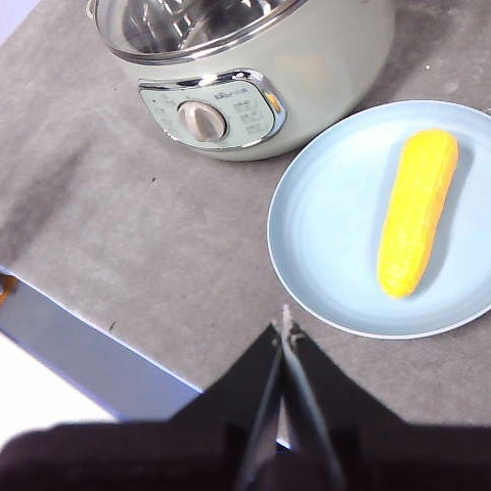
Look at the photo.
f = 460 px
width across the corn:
35 mm
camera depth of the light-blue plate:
389 mm
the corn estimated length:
128 mm
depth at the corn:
331 mm
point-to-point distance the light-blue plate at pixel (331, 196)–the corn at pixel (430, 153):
90 mm
